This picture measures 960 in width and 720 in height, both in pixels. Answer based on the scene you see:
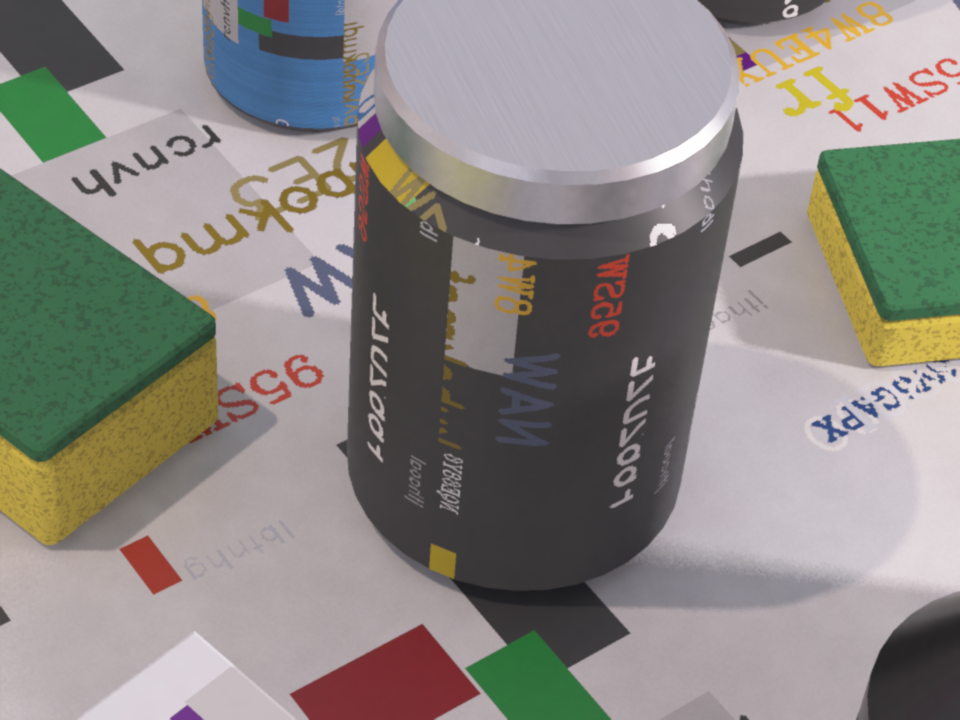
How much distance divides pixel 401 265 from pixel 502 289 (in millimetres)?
26

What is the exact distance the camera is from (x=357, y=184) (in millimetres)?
532

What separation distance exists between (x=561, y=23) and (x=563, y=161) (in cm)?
4.5

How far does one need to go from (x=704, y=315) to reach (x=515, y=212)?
6.9 centimetres

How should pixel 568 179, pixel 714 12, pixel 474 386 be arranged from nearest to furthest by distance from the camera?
pixel 568 179 → pixel 474 386 → pixel 714 12

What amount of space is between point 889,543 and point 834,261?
0.095 m

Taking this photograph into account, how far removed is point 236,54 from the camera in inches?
26.92

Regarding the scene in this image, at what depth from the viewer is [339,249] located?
2.190ft

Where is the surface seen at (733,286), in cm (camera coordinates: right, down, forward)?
(7.1, -2.1, 66.7)

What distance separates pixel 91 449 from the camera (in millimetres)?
578

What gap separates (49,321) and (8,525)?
0.052 meters

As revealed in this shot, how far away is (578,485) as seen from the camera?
556 mm

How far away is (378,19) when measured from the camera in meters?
0.672

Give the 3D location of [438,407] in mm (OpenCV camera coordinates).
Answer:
(-9, 11, 542)

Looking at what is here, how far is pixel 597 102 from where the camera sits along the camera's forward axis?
50.4cm

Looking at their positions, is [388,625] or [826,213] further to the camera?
[826,213]

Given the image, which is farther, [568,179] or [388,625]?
[388,625]

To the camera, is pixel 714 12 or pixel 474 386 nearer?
pixel 474 386

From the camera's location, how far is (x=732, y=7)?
73.5 centimetres

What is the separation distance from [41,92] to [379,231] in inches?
8.57

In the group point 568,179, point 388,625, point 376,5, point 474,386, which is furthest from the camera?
point 376,5

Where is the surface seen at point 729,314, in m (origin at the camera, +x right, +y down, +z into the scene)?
(0.069, -0.013, 0.659)

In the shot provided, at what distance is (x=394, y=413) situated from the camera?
0.556 m
